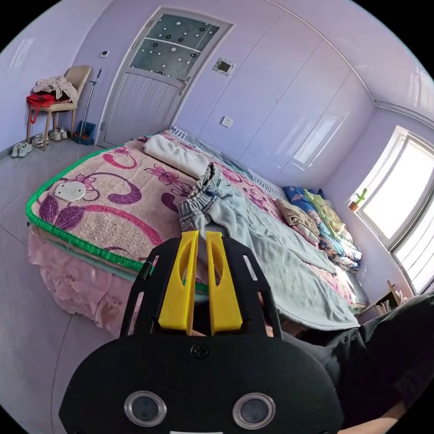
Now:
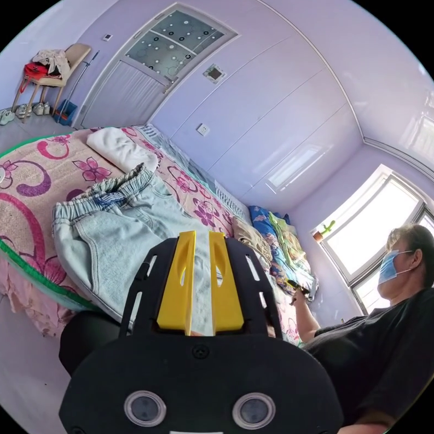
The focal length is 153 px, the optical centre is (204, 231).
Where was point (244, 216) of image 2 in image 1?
[282, 197]
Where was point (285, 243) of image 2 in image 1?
[326, 217]
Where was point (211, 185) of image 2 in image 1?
[247, 173]
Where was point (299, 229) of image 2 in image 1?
[334, 201]
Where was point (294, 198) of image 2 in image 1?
[323, 173]
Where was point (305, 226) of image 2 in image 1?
[340, 198]
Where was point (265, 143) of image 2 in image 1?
[286, 123]
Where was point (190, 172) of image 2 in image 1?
[227, 165]
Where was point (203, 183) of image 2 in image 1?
[242, 172]
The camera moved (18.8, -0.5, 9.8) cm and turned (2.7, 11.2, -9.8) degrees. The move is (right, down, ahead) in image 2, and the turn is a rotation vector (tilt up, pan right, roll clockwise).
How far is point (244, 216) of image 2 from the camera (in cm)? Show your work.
Same point in image 1: (282, 197)
Lens distortion: too large to triangulate
Depth by eye ≈ 193.5 cm
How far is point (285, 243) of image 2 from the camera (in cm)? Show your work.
Same point in image 1: (326, 217)
Lens distortion: too large to triangulate
Depth by eye ≈ 156.2 cm
